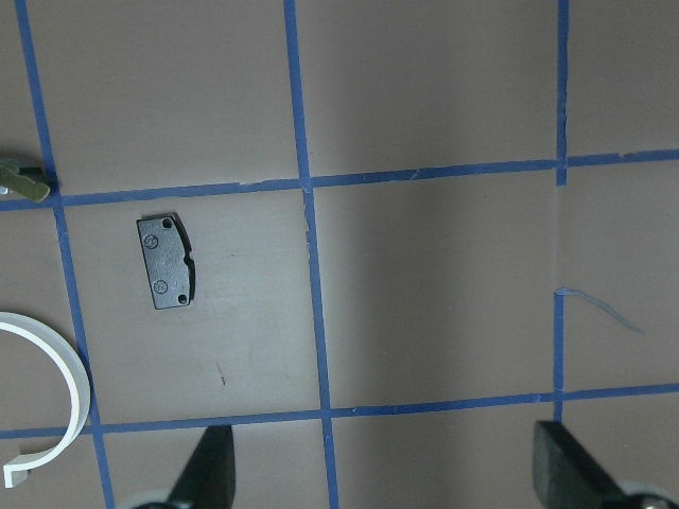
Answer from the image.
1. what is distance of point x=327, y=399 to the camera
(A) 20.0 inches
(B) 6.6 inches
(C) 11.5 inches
(A)
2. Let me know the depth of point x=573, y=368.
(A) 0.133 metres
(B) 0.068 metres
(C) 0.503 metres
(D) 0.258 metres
(C)
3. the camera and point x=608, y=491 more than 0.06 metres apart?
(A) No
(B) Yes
(B)
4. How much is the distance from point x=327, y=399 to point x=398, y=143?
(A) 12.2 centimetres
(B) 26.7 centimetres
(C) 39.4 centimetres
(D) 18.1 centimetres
(B)
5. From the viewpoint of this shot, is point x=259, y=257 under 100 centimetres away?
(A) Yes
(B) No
(A)
